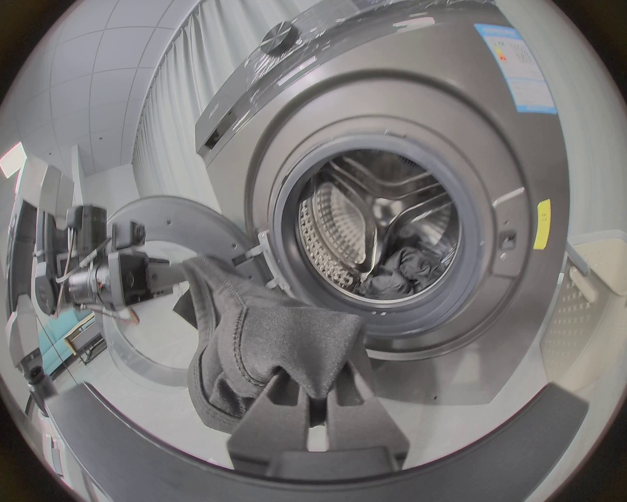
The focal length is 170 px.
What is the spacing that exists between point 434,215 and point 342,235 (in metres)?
0.303

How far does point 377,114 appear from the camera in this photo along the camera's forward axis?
153mm

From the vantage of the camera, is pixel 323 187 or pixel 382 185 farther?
pixel 323 187

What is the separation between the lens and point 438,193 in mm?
379

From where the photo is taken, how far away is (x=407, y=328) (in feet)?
0.818

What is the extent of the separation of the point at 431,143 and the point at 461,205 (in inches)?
2.96

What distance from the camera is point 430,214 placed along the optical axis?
0.417m

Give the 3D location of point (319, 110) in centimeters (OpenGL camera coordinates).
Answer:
(0.7, 18.0, -17.9)

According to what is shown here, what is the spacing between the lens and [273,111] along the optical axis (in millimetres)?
199

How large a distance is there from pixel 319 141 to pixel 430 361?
0.414 m

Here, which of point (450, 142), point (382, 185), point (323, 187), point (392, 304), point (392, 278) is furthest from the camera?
point (323, 187)

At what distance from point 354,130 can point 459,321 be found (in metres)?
0.303

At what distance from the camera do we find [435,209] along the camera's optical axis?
0.402 meters

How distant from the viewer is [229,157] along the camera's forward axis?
0.918ft

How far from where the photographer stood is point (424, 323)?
22.8 cm

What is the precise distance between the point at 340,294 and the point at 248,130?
0.370 metres

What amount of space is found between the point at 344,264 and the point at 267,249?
0.347 meters

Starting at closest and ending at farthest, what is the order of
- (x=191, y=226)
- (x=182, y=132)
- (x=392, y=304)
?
(x=191, y=226)
(x=392, y=304)
(x=182, y=132)

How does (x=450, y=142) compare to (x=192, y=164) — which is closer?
(x=450, y=142)

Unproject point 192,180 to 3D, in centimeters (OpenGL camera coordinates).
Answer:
(-106.5, 61.7, -122.2)

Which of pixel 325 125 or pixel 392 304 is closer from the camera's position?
pixel 325 125

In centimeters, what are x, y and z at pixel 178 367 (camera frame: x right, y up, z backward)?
(-32.3, -27.7, -28.4)

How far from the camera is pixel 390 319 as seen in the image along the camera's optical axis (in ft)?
0.949
